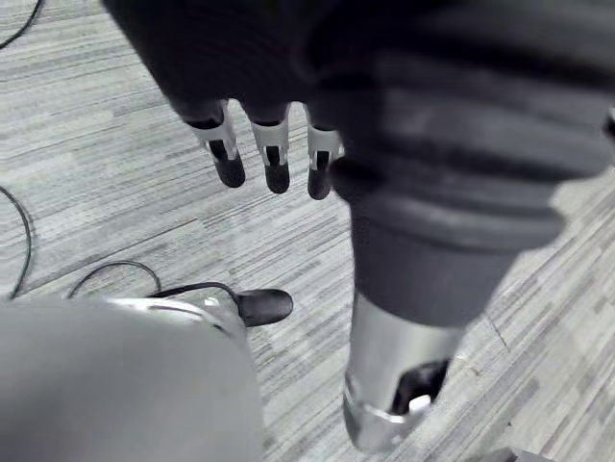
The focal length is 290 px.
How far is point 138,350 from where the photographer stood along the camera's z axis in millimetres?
167

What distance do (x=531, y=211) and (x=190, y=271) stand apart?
1.830ft

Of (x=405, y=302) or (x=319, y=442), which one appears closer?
(x=405, y=302)

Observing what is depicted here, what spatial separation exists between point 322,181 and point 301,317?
442 millimetres

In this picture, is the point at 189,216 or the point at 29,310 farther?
the point at 189,216

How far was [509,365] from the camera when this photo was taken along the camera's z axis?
670 millimetres

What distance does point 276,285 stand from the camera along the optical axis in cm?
56.8

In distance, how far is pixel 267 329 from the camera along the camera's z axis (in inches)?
21.38

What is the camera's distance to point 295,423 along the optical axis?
1.690ft

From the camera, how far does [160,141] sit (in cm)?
58.3

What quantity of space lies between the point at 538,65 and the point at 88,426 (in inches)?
7.78

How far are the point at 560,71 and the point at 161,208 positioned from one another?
0.607 metres

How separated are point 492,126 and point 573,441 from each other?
3.207 ft

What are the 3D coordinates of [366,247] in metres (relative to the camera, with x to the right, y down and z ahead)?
(0.011, 0.002, 0.060)

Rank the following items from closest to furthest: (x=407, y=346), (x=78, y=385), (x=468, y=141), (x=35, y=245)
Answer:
(x=468, y=141)
(x=407, y=346)
(x=78, y=385)
(x=35, y=245)

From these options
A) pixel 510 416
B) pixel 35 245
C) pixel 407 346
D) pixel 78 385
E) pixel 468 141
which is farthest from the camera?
pixel 510 416

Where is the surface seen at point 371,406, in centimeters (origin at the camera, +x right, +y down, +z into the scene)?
(1.7, 5.1, 8.9)

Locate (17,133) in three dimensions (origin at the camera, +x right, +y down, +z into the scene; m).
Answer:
(-0.537, -0.193, 0.520)

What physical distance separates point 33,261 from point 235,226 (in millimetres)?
329

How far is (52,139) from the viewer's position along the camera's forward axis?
1.749 ft

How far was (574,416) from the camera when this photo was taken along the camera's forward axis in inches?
26.93

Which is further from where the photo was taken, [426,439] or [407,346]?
[426,439]

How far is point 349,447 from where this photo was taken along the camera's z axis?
529mm
